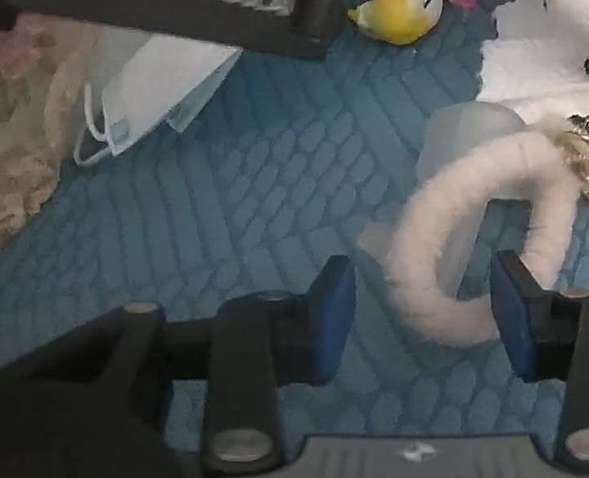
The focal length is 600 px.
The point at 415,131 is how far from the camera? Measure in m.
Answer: Around 0.217 m.
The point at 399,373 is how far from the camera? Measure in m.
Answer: Around 0.176 m.
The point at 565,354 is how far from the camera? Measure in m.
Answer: Around 0.087 m.
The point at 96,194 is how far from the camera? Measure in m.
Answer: Around 0.255 m.
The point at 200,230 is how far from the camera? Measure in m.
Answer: Around 0.228 m.
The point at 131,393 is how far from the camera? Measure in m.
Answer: Around 0.074 m.
